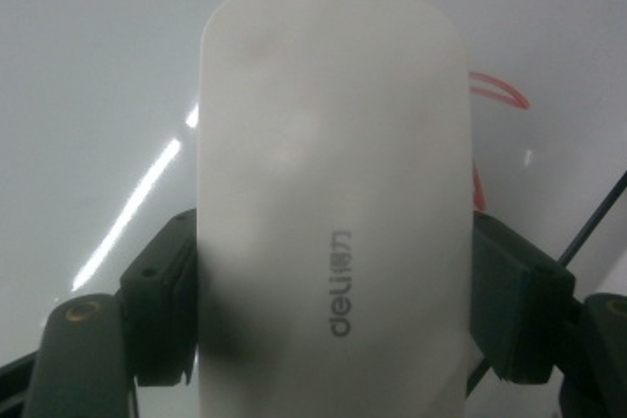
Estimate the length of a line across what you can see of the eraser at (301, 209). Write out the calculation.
Physical size ≈ 6.0 cm
Edge pixels: (197, 209), (471, 209)
Apparent size = 471 − 197 = 274 px
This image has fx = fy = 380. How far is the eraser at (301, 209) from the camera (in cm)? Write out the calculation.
Depth = focal length × physical size ÷ apparent size = 380 × 6.0 ÷ 274 = 8.3 cm
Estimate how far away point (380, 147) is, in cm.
8.0
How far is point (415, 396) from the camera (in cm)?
8.2
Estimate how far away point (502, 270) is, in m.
0.072
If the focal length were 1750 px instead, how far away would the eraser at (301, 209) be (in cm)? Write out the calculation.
Depth = focal length × physical size ÷ apparent size = 1750 × 6.0 ÷ 274 = 38.3 cm
